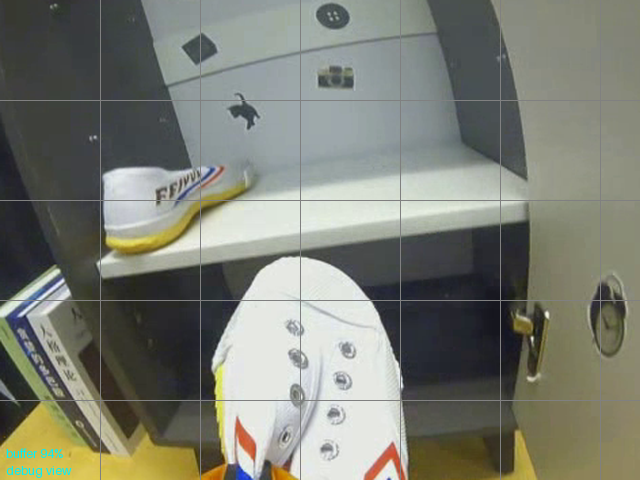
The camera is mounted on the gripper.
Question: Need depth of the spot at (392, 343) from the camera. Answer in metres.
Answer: approx. 0.431 m

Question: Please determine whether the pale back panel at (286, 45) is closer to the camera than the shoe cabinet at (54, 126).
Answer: nope

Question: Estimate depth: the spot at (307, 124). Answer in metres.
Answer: approx. 0.518 m

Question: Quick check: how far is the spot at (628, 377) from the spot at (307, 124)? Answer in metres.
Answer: approx. 0.456 m

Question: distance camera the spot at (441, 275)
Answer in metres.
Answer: approx. 0.546 m

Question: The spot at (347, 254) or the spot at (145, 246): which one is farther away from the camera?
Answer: the spot at (347, 254)

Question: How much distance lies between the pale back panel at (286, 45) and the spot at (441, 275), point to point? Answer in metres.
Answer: approx. 0.371 m

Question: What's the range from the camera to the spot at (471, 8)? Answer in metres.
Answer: approx. 0.303 m

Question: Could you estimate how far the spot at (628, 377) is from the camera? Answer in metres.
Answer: approx. 0.146 m

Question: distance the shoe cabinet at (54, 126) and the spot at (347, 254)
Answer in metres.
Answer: approx. 0.381 m

